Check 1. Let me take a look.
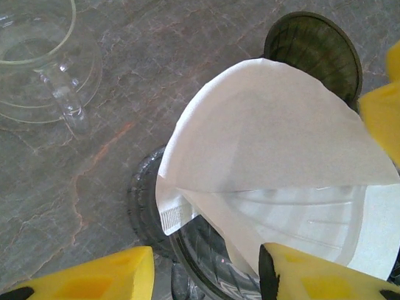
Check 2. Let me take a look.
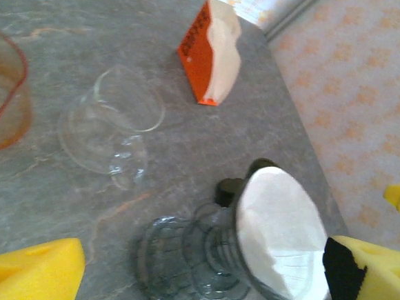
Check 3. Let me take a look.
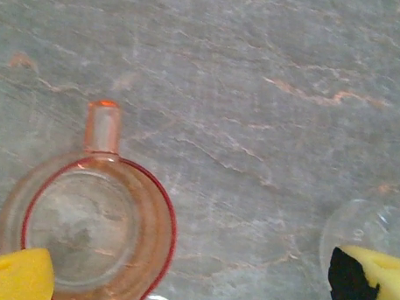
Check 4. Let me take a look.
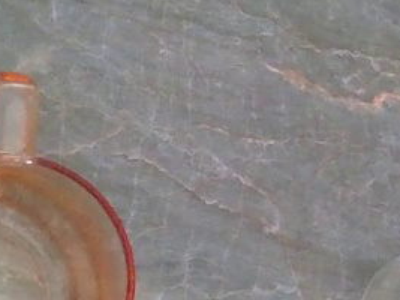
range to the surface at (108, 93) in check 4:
309 mm
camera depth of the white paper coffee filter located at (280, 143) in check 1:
148 mm
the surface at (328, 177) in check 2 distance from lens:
763 mm
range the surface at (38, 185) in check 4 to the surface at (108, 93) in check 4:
63 mm
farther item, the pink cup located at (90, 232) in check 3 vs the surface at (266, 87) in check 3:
The surface at (266, 87) in check 3
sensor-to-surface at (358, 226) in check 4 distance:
373 mm
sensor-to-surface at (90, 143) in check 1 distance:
272 mm
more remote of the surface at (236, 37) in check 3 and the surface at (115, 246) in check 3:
The surface at (236, 37) in check 3
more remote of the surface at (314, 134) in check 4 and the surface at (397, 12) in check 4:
The surface at (397, 12) in check 4
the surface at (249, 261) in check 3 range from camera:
298 mm
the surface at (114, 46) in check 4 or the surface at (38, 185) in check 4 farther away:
The surface at (114, 46) in check 4
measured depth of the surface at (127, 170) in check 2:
356 mm
